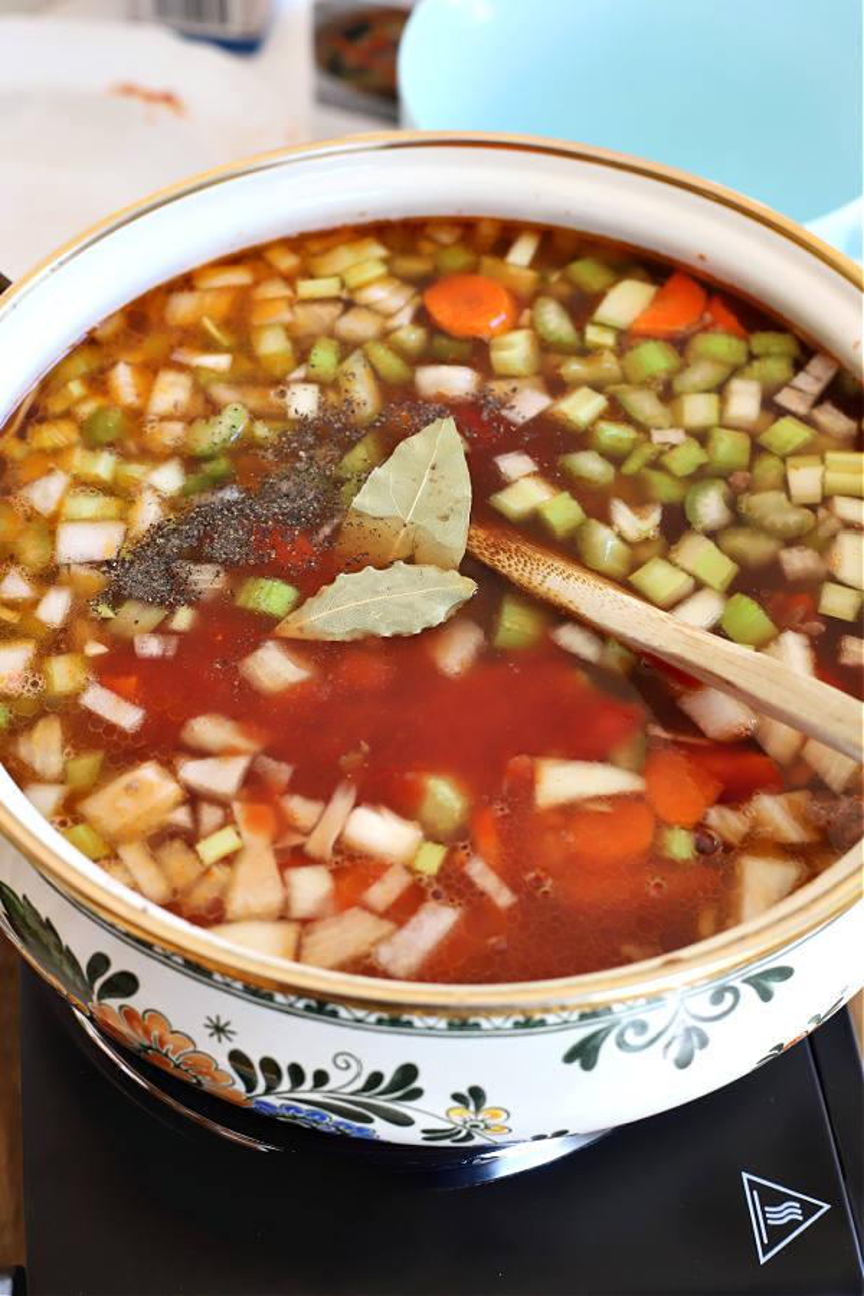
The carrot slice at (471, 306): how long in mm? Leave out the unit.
28

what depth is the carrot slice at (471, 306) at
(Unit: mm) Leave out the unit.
544

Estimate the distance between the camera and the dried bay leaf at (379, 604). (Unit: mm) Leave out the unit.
463

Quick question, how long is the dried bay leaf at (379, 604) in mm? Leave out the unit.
54

